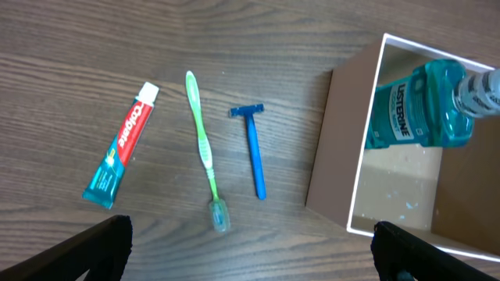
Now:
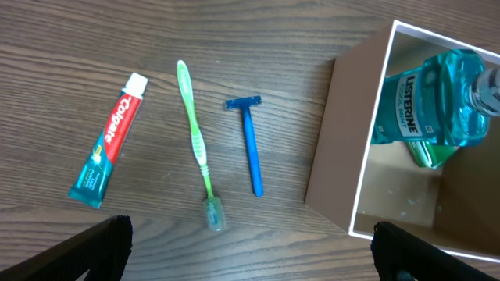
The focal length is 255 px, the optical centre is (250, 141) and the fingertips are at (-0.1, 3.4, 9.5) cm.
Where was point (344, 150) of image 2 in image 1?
[342, 153]
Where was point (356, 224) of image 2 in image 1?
[354, 221]
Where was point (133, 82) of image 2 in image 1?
[145, 91]
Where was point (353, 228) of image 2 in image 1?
[351, 224]
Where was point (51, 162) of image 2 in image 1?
[68, 165]
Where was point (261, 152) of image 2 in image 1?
[263, 157]
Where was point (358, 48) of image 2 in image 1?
[353, 59]
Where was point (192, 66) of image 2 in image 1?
[200, 77]
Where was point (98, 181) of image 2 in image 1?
[110, 183]
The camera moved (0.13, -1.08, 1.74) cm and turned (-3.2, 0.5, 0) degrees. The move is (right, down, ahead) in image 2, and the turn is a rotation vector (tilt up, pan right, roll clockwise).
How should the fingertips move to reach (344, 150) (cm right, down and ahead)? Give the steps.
Same point in image 1: (342, 153)
Lens distortion: small
Without the rotation = (342, 153) rotated by (3.2, -0.5, 0) degrees = (339, 139)
Shift in y = 139 − 150 = -11 px
Pixels from centre = 139 − 141 = -2 px
Depth = (focal length × move down − pixels from centre × move ahead) / shift = (255 × (-1.08) − (-2) × 1.74) / (-11) = (-275.4 − (-3.48)) / (-11) = -271.92 / (-11) = 24.7 cm
Right of the camera = (x − centre x) × depth / focal length = (344 − 250) × 24.7 / 255 = 9.1 cm
Down from the camera = (y − centre y) × depth / focal length = (150 − 141) × 24.7 / 255 = 0.9 cm
Offset = (right, down, depth) − fingertips = (9.1, 0.9, 24.7) − (-0.1, 3.4, 9.5) = (9.2, -2.5, 15.2) cm
Would closing now pinch that exact spot? no
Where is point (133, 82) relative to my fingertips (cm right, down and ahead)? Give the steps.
Same point in image 1: (145, 91)
Lens distortion: small
Without the rotation = (145, 91) rotated by (3.2, -0.5, 0) degrees = (141, 76)
Shift in x = 141 − 133 = 8 px, too small to triangulate
Depth by eye ≈ 25.5 cm
Right of the camera = (x − centre x) × depth / focal length = (133 − 250) × 25.5 / 255 = -11.7 cm
Down from the camera = (y − centre y) × depth / focal length = (82 − 141) × 25.5 / 255 = -5.9 cm
Offset = (right, down, depth) − fingertips = (-11.7, -5.9, 25.5) − (-0.1, 3.4, 9.5) = (-11.6, -9.3, 16.0) cm
Would closing now pinch that exact spot? no
